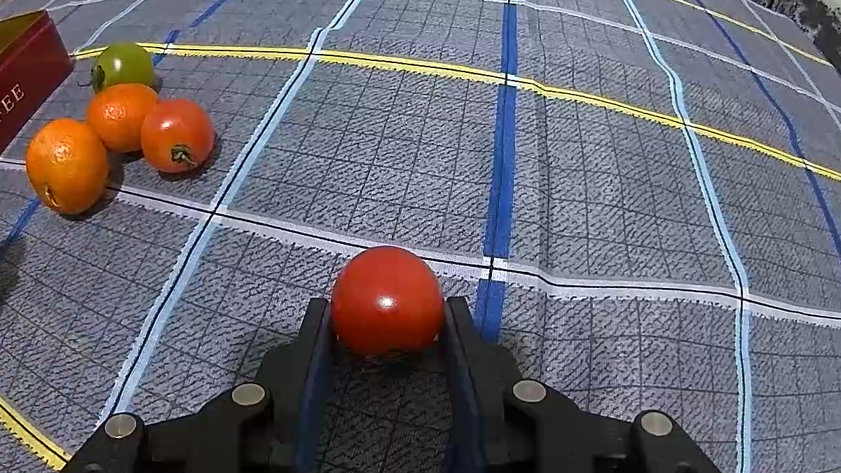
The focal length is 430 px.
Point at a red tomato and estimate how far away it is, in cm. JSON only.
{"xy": [386, 300], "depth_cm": 10.3}
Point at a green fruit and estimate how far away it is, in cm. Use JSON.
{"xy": [125, 62], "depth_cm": 18.3}
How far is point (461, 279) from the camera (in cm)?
13.6
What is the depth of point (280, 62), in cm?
22.1
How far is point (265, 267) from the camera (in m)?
0.141
